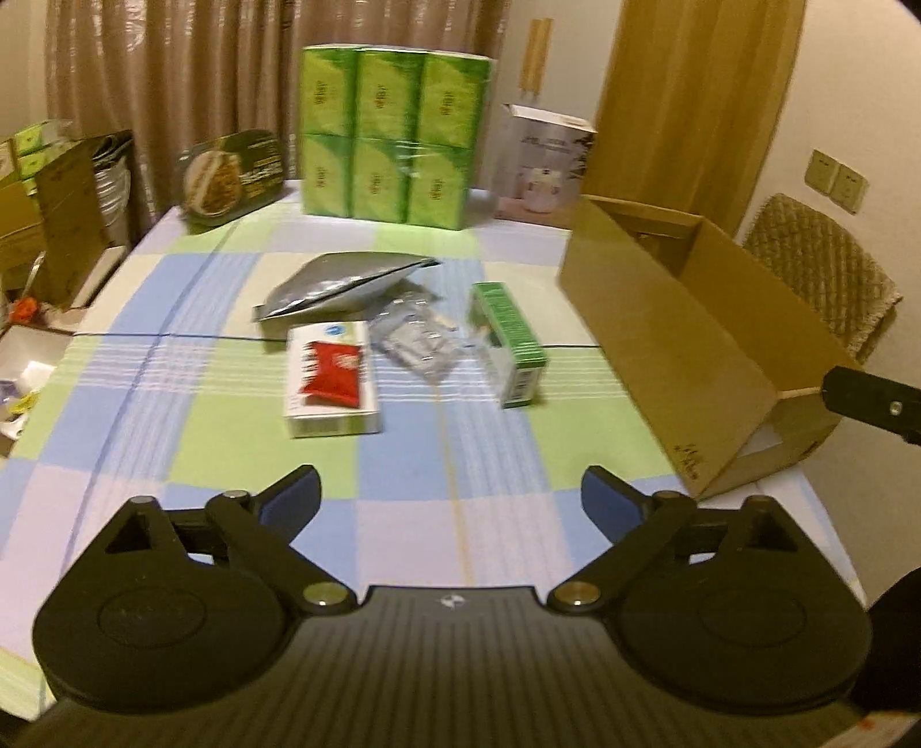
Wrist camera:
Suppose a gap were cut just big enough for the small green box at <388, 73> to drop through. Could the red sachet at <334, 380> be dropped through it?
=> yes
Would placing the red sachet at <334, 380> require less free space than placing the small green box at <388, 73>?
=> yes
